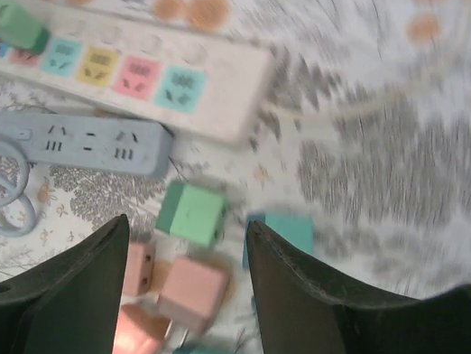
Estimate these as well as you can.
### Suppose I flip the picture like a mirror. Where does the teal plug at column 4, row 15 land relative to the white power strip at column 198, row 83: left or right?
right

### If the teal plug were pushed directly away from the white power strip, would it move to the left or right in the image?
left

